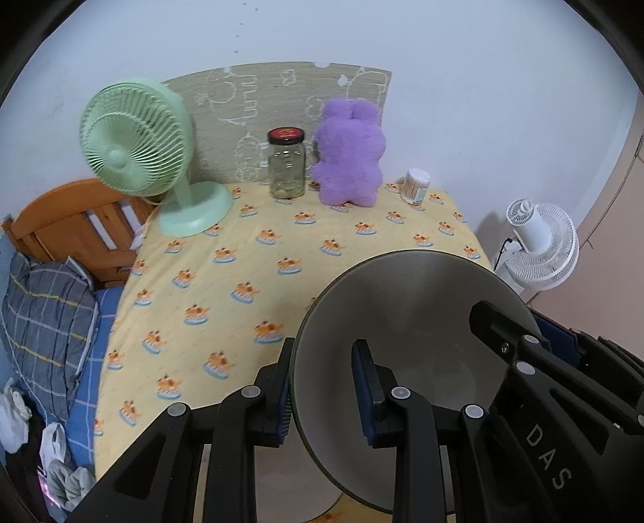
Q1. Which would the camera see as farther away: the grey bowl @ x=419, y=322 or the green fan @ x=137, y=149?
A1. the green fan

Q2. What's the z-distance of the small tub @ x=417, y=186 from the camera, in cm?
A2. 48.0 centimeters

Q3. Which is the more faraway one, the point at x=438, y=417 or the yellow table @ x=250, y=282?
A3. the yellow table @ x=250, y=282

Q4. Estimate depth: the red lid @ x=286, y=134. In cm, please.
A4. 39.3 centimeters

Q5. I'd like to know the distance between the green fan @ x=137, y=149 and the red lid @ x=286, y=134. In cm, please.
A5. 26.4 centimeters

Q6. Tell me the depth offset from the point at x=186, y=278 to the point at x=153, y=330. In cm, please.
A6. -5.8 centimeters

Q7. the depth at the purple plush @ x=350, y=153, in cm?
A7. 41.1 centimeters

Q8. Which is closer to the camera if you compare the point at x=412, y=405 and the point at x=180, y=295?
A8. the point at x=412, y=405

